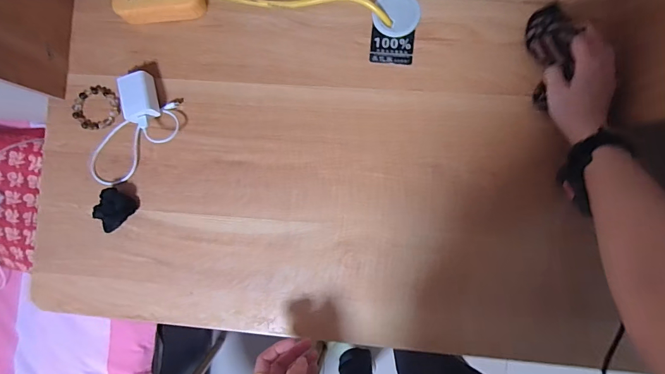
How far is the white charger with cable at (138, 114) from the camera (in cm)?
51.8
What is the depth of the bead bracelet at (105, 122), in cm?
53.5
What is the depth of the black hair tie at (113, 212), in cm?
52.3
